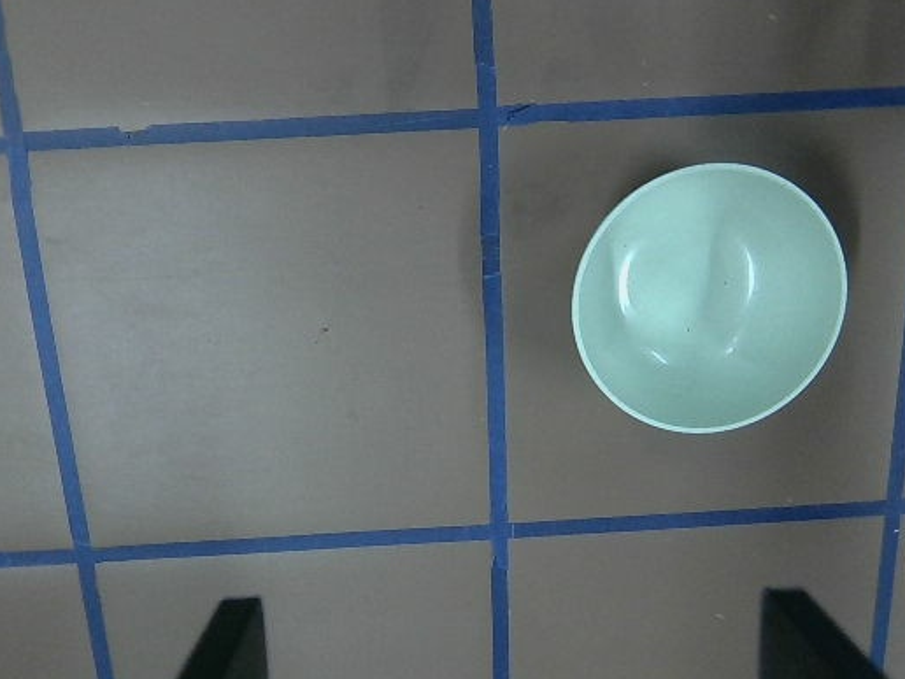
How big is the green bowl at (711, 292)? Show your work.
Physical span ≈ 13.1 cm
Edge pixels: (572, 298), (846, 298)
Span in the image = 846 − 572 = 274 px
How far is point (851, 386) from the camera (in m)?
0.47
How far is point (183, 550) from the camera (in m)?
0.48
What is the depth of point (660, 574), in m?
0.49
